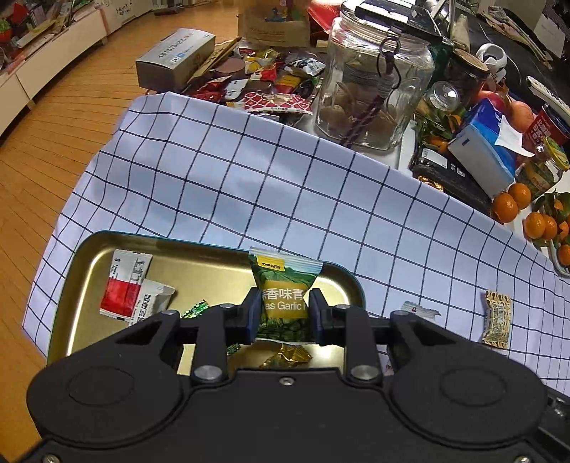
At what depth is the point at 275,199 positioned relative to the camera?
0.282 m

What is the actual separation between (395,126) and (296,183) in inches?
6.02

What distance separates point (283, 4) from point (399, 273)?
0.464 metres

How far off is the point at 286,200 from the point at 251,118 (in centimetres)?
10.0

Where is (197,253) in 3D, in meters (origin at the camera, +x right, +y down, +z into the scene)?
(-0.090, 0.021, 0.256)

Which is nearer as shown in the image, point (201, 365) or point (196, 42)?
point (201, 365)

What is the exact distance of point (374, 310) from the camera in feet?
0.828

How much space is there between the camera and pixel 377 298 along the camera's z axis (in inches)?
10.15

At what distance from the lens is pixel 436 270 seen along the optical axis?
0.898 ft

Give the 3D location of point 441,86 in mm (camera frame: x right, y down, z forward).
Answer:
(243, -232, 323)

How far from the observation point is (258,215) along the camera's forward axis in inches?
11.06

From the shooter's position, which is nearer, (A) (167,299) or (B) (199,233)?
(A) (167,299)

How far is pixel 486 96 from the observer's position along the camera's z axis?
342mm

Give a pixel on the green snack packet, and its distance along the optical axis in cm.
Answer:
(283, 296), 14.5 cm

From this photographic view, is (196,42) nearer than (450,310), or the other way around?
(450,310)

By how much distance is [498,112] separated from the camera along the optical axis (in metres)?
0.309

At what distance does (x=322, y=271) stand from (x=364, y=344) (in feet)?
0.589

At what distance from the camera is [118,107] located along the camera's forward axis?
2.675ft
